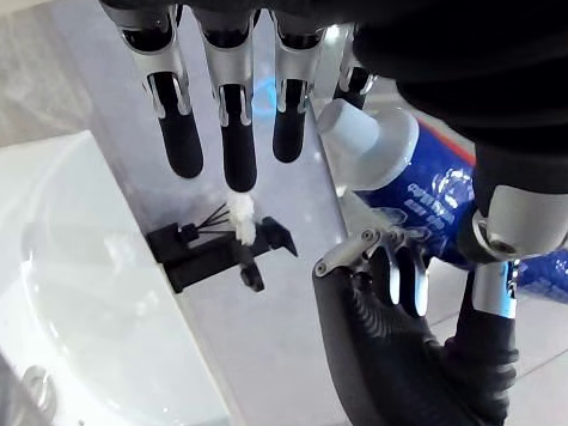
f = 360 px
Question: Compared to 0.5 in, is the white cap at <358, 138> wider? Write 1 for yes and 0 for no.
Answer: 1

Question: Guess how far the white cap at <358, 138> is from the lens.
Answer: I'd estimate 15.2 cm.

